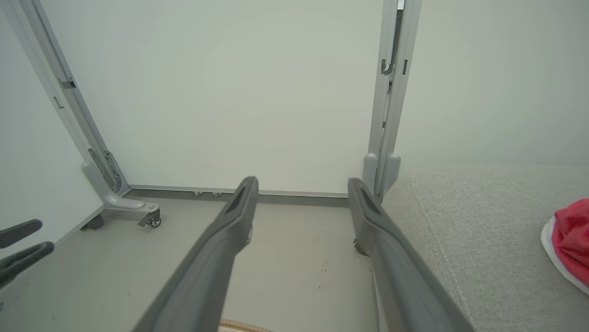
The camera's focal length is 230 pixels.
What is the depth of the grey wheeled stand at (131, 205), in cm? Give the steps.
True size: about 28.6 cm
Opposite edges: (87, 177), (160, 223)
Apparent size = sqrt((160 - 87)^2 + (223 - 177)^2) = 86 px
Distance = focal length * true size / apparent size = 230 * 28.6 / 86 = 76.5 cm
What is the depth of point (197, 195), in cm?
95.7
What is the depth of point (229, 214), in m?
0.088
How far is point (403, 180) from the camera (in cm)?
43.7
